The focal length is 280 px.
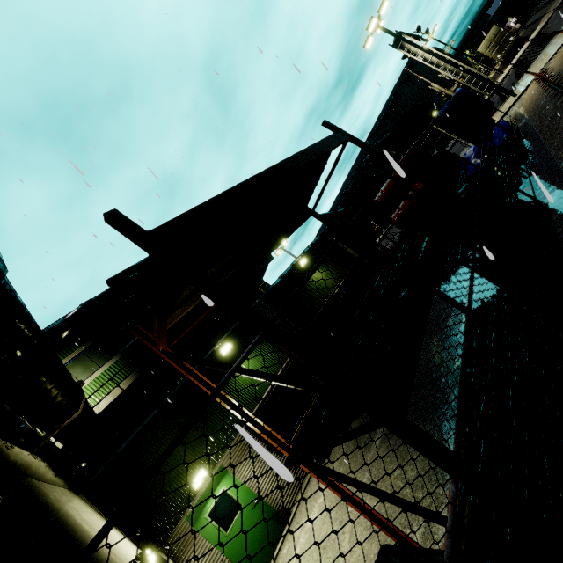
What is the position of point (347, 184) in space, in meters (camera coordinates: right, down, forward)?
(11.64, -17.04, 49.34)

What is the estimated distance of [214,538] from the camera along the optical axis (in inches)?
292

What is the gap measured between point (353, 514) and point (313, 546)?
1502mm

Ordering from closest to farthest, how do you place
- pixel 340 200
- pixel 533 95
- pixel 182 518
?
pixel 182 518 < pixel 533 95 < pixel 340 200

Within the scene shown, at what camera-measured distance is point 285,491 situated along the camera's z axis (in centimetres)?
859

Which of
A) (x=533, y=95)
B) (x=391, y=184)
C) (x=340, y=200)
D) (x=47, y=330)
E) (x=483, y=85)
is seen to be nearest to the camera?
(x=391, y=184)

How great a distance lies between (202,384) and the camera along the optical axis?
11.3ft

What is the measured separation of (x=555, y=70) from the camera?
1220 cm

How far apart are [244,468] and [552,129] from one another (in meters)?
13.9

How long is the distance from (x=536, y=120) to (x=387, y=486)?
13.5 metres

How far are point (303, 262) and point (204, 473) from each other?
395 inches

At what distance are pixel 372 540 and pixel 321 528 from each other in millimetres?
2224

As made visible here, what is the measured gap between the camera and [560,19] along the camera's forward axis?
21.6 m

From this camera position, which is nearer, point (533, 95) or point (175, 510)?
point (175, 510)

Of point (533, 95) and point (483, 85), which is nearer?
point (533, 95)

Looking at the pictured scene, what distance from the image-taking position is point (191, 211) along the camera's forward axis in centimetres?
267

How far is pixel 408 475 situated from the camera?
483cm

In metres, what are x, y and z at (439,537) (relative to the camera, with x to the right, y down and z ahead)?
(2.01, 3.26, 3.59)

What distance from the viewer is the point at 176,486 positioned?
25.9 ft

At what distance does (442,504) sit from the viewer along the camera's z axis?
12.7 ft

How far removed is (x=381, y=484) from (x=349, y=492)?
2.84 meters

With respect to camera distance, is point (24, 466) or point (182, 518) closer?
point (24, 466)

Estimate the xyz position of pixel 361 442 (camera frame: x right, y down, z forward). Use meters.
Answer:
(2.04, 4.14, 7.21)
